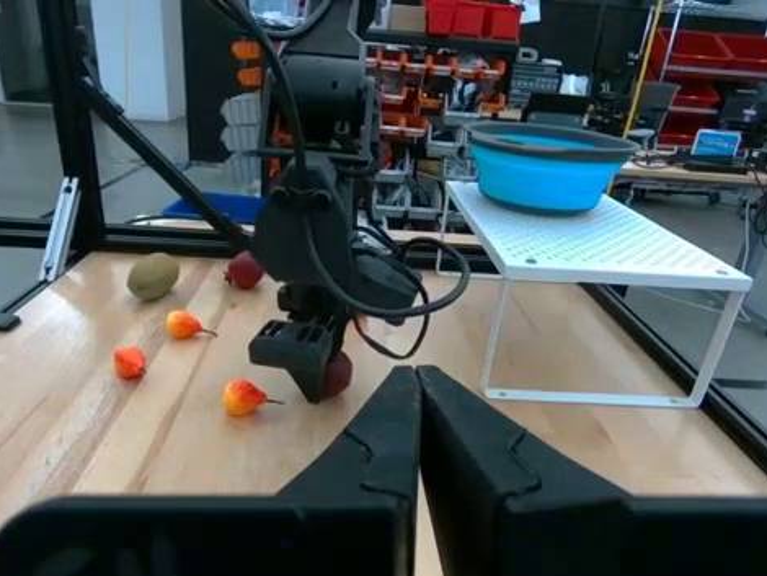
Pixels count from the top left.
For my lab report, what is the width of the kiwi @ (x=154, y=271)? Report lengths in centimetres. 6.4 centimetres
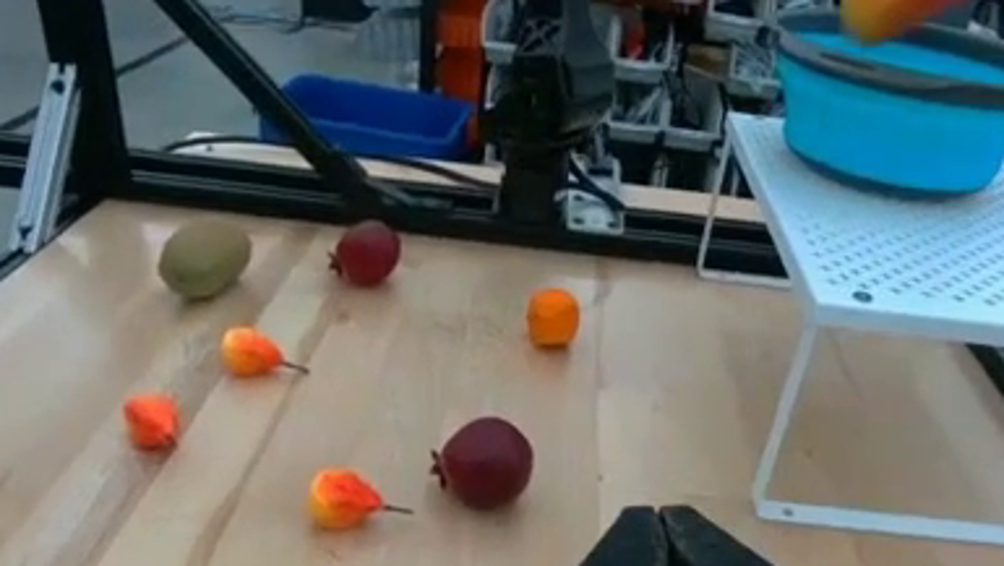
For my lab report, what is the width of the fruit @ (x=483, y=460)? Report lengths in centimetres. 4.5 centimetres
